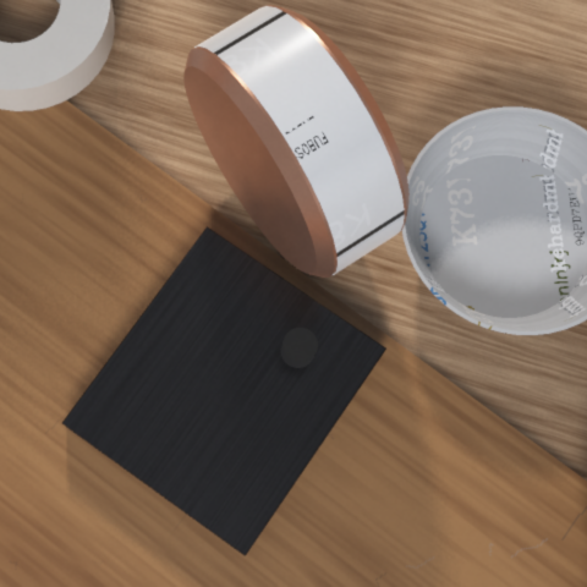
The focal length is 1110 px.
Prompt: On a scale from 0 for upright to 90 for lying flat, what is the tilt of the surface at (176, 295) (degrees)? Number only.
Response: 90

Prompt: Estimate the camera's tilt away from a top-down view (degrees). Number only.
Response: 14

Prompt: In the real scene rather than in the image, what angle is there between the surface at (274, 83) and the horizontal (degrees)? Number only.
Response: 9

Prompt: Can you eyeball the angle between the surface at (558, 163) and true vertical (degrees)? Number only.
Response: 27

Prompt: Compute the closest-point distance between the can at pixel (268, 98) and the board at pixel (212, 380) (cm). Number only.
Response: 0.6

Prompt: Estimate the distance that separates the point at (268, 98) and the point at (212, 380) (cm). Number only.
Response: 10.2

